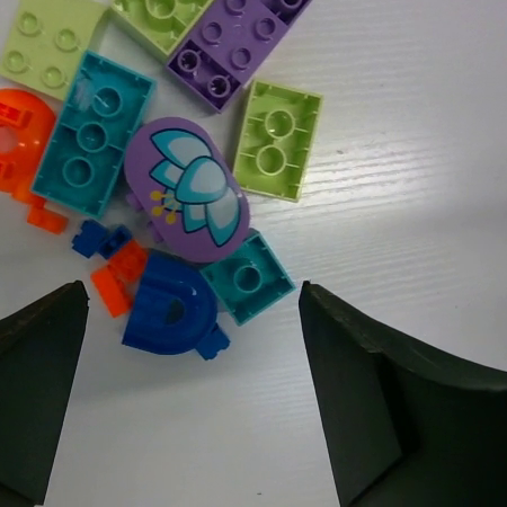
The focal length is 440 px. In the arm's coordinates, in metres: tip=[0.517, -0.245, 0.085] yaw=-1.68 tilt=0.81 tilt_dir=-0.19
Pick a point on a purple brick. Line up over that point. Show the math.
Purple brick: pixel (258, 6)
Where the gripper would land: (186, 270)
Gap right in the picture ~ 0.032 m
Gap up in the picture ~ 0.113 m
Picture right, in the arm's axes = (cos(yaw), sin(yaw)) = (cos(-1.68), sin(-1.68)) = (-0.109, -0.994)
Picture up, in the arm's axes = (-sin(yaw), cos(yaw)) = (0.994, -0.109)
Move = gap right * picture right + gap up * picture up = 0.032 * (-0.109, -0.994) + 0.113 * (0.994, -0.109) = (0.109, -0.044) m
New position = tip + move = (0.517, -0.245) + (0.109, -0.044) = (0.626, -0.289) m
Distance to move = sqrt(0.109**2 + (-0.044)**2) = 0.118 m
Lined up before moving (within 0.02 m)? 0.118 >= 0.02, so no
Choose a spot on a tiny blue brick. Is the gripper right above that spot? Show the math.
Tiny blue brick: pixel (248, 281)
Where the gripper would land: (186, 270)
Gap right in the picture ~ 0.028 m
Gap up in the picture ~ -0.005 m
Picture right, in the arm's axes = (cos(yaw), sin(yaw)) = (cos(-1.68), sin(-1.68)) = (-0.109, -0.994)
Picture up, in the arm's axes = (-sin(yaw), cos(yaw)) = (0.994, -0.109)
Move = gap right * picture right + gap up * picture up = 0.028 * (-0.109, -0.994) + (-0.005) * (0.994, -0.109) = (-0.008, -0.027) m
New position = tip + move = (0.517, -0.245) + (-0.008, -0.027) = (0.509, -0.272) m
Distance to move = sqrt((-0.008)**2 + (-0.027)**2) = 0.028 m
Lined up (within 0.02 m)? 0.028 >= 0.02, so no
